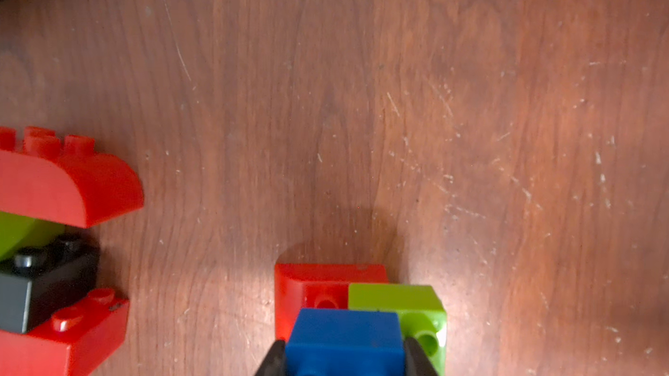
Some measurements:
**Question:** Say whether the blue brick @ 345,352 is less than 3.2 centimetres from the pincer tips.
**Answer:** yes

